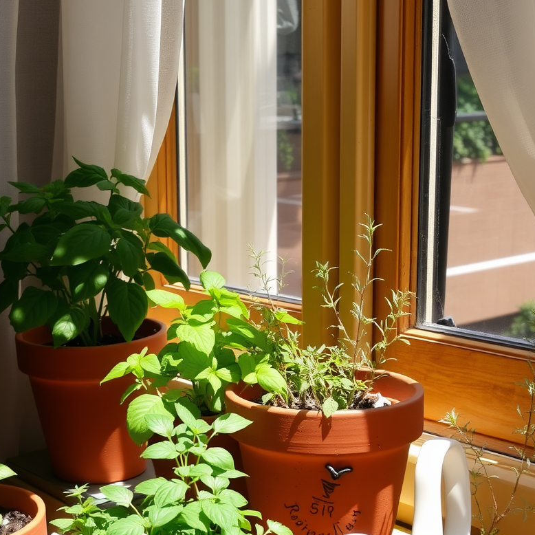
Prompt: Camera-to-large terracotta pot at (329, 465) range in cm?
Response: Approximately 114.6 centimetres.

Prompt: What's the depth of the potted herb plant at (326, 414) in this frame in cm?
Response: Approximately 112.6 centimetres.

